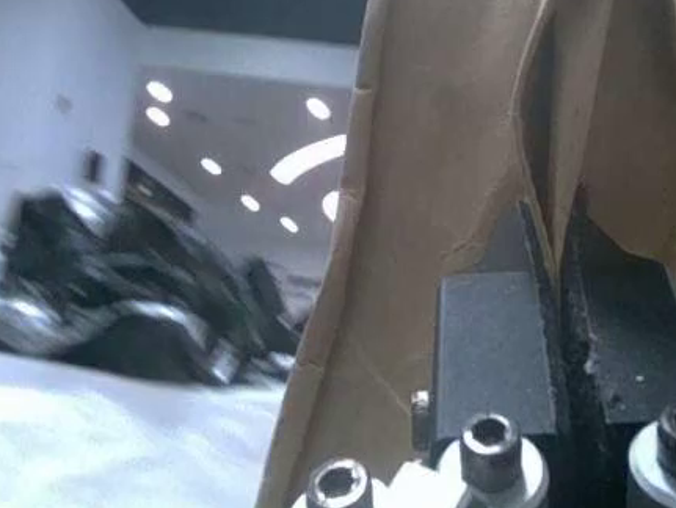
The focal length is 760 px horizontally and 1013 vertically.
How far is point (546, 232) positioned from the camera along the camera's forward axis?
13.6 centimetres

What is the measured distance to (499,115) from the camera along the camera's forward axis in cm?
15.1

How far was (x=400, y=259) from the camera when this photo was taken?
0.551ft

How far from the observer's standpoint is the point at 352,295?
0.568 ft

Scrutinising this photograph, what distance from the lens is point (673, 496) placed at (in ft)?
0.287

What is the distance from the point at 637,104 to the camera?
0.451ft

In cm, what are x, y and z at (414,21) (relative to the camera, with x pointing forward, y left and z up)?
(16.5, -1.7, 3.8)

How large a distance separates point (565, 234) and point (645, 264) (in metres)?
0.015

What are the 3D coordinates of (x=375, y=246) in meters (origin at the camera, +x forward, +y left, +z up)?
(0.171, -0.009, 0.001)

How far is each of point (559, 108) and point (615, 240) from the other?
24 mm

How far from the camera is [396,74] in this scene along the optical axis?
16.7 centimetres

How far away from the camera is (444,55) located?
0.533 ft

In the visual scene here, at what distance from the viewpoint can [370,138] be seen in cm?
16.9

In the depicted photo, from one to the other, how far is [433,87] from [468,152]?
14mm

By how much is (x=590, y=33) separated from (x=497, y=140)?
2.6 cm

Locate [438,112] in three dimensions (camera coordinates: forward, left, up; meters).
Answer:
(0.163, -0.022, 0.023)
